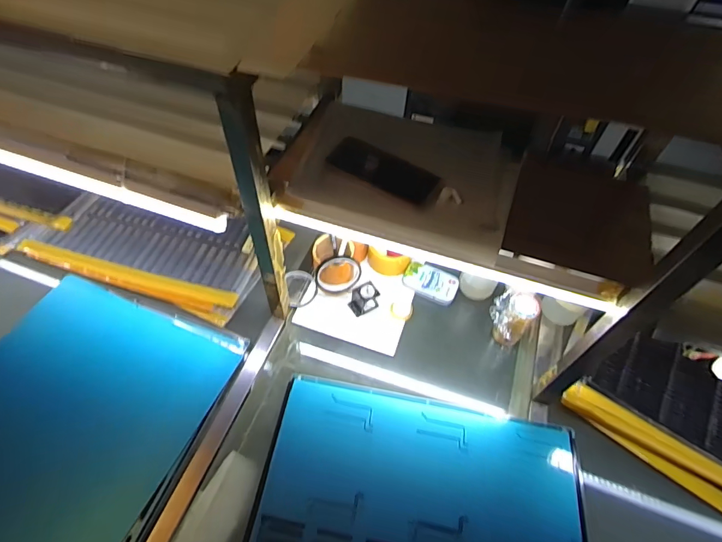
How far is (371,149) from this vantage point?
0.602m

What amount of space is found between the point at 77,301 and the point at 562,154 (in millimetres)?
1970

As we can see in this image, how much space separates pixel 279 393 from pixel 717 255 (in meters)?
0.643

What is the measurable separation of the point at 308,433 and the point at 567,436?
44.7 cm

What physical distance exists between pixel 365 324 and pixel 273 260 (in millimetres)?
260

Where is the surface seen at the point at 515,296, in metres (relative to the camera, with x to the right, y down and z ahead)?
(0.280, 0.047, 0.764)

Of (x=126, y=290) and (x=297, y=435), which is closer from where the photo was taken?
(x=297, y=435)

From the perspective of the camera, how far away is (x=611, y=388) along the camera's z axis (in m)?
0.777

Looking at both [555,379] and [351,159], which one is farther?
[555,379]

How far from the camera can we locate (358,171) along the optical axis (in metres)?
0.610

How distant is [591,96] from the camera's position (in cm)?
161.6

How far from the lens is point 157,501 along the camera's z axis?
640mm

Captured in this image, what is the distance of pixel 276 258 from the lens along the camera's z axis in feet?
2.247

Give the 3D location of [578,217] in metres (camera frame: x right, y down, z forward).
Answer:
(0.426, -0.105, 0.828)

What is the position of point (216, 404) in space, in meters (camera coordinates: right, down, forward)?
(-0.260, 0.238, 0.729)

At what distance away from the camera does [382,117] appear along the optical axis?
0.726 metres

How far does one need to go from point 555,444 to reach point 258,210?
24.59 inches

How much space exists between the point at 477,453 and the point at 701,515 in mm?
617

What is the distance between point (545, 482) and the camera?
2.232 ft

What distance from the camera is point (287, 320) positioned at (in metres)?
0.837

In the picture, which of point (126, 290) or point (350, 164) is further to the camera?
point (126, 290)

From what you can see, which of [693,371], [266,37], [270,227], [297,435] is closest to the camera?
[266,37]

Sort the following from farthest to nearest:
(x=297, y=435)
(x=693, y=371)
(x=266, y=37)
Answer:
(x=693, y=371) → (x=297, y=435) → (x=266, y=37)
